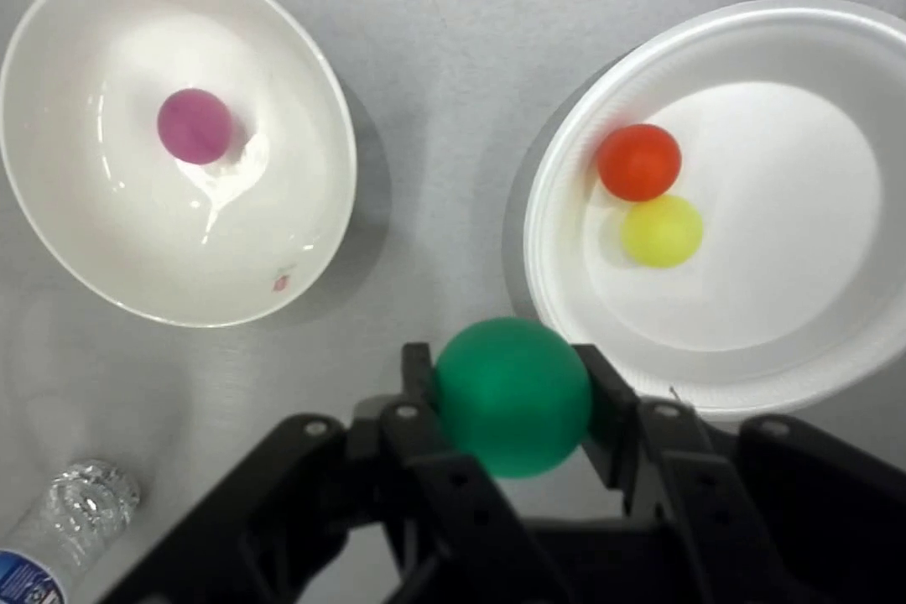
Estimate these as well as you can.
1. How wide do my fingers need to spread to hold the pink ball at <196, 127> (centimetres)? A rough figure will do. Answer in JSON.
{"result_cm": 4}
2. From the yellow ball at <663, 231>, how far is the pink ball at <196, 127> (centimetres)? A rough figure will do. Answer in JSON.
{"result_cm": 25}
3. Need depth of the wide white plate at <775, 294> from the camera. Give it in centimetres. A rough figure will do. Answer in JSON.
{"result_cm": 35}
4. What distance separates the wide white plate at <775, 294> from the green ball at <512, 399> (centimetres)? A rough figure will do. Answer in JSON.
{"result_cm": 29}
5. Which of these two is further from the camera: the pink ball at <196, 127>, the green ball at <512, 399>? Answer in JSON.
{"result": "pink ball"}
